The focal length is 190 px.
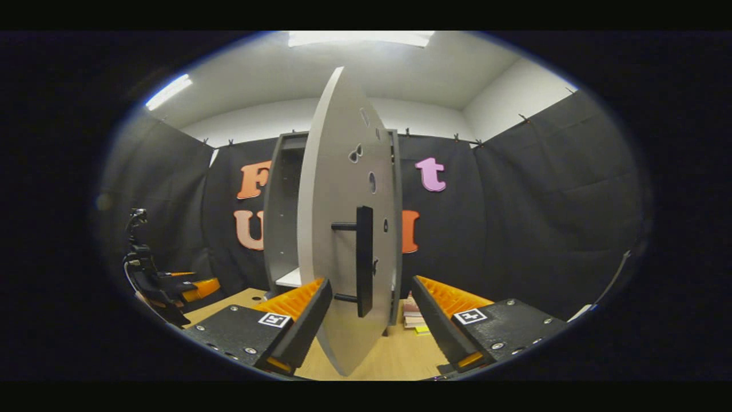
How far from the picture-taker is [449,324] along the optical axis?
70mm

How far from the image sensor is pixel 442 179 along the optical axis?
110.3 cm

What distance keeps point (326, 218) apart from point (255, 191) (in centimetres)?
120.7

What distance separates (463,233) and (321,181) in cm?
110.2

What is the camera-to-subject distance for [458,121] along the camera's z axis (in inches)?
80.54

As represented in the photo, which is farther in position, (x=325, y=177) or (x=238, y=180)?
(x=238, y=180)

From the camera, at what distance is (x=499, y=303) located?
0.07 metres

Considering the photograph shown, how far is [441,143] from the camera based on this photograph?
116.9cm

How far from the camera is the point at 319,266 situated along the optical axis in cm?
15.5

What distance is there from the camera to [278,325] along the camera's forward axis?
0.06 meters

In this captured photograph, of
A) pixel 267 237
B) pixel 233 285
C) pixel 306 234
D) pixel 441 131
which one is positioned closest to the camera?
pixel 306 234

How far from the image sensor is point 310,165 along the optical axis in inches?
6.34

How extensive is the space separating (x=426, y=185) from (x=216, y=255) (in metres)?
1.66

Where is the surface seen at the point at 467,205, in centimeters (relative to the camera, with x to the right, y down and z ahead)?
(65.5, -4.0, 106.3)

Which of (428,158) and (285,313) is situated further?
(428,158)

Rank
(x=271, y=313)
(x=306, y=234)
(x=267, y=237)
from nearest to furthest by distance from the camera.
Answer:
(x=271, y=313) → (x=306, y=234) → (x=267, y=237)

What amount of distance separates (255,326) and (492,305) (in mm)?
125

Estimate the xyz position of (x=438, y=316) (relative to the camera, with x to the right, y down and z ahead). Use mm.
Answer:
(41, 69, 83)

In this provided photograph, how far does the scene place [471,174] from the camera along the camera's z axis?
110.4cm

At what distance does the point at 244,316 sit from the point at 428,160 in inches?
48.85

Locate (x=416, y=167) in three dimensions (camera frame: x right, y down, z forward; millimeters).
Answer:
(320, -316, 1119)

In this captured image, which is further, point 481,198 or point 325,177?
point 481,198

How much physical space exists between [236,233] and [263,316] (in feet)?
4.42
